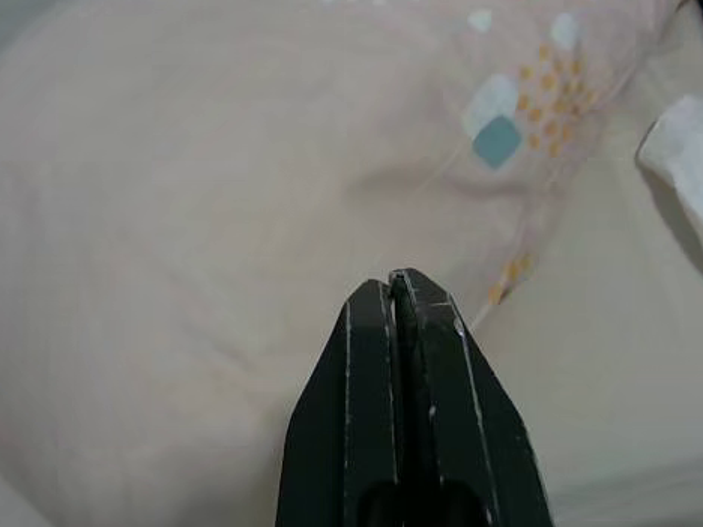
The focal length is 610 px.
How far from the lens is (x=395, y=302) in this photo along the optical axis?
9.8 centimetres

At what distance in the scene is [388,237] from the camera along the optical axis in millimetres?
274

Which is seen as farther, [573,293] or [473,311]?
[573,293]

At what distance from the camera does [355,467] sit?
6.7 cm

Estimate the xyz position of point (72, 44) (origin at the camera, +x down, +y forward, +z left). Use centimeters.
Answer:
(-12.3, 33.8, 15.6)

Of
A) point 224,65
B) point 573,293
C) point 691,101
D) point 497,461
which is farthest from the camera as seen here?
point 691,101

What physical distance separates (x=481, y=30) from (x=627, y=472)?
0.24 metres

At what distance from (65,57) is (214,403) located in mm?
215

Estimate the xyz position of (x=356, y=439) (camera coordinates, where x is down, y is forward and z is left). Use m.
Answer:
(0.020, 0.070, -0.001)

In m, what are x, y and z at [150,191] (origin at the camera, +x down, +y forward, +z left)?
(-0.032, 0.276, 0.090)

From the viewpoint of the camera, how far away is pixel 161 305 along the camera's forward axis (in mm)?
259

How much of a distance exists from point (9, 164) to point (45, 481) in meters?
0.15

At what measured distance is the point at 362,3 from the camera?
0.997 feet

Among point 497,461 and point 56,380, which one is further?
point 56,380

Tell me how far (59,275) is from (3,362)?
0.05 m

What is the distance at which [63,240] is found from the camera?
280mm

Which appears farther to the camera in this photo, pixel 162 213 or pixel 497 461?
pixel 162 213

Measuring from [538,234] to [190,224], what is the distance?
7.31 inches

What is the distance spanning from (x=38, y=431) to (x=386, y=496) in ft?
0.83

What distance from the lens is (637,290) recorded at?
366 mm

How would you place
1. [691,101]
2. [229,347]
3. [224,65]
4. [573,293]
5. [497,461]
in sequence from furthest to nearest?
[691,101] > [573,293] > [224,65] > [229,347] > [497,461]

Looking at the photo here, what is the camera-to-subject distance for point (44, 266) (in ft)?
0.92

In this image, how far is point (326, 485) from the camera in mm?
67
